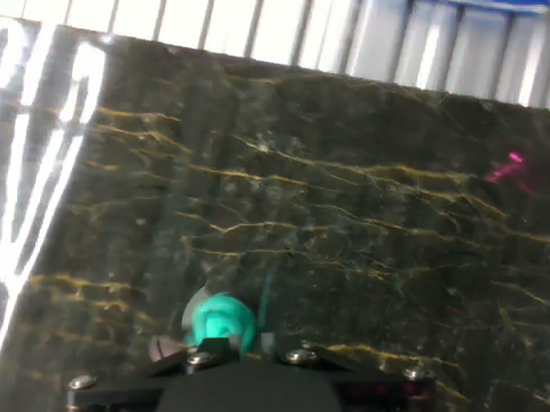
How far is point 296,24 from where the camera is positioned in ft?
1.188

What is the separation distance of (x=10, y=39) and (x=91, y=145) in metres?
0.106

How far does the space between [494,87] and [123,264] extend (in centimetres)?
28.4

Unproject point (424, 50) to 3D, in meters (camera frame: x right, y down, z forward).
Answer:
(0.100, -0.104, 0.349)

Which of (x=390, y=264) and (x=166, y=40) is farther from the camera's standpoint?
(x=166, y=40)

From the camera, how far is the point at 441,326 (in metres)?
0.345

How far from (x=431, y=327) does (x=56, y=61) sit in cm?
33.1

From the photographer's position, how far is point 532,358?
337 mm

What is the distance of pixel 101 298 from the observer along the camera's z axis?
381 millimetres

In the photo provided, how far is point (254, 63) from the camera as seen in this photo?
0.365 m

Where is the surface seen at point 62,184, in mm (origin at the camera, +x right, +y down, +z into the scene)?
(-160, -16, 385)

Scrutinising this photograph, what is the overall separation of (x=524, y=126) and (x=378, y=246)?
12.0 cm

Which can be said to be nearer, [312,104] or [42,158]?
[312,104]

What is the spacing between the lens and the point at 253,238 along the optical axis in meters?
0.364

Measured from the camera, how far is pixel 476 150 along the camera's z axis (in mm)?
343

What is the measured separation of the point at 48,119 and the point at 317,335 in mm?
255

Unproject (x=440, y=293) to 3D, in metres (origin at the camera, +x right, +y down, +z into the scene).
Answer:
(0.109, 0.058, 0.345)

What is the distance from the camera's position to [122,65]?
37.9 cm

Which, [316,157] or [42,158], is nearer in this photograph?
[316,157]

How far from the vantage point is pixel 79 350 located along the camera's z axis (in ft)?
1.258

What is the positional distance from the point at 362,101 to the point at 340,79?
0.021 m
